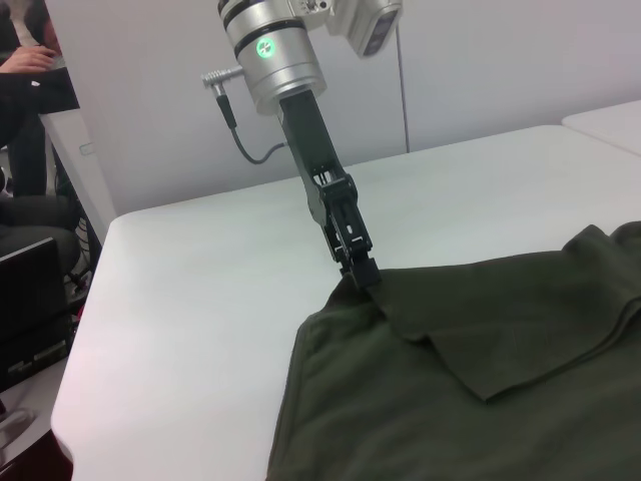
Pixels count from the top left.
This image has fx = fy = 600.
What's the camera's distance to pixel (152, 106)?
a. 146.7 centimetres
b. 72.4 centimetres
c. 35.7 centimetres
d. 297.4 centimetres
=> b
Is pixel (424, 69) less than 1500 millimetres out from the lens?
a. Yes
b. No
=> a
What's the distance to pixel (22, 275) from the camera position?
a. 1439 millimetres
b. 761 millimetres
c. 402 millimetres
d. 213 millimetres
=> b
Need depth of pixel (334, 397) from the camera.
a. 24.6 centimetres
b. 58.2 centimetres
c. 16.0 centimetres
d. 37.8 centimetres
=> d
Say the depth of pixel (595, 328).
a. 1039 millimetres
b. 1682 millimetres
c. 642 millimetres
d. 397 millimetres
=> d
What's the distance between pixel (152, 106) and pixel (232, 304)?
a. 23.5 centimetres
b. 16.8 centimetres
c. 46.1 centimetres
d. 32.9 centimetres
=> d
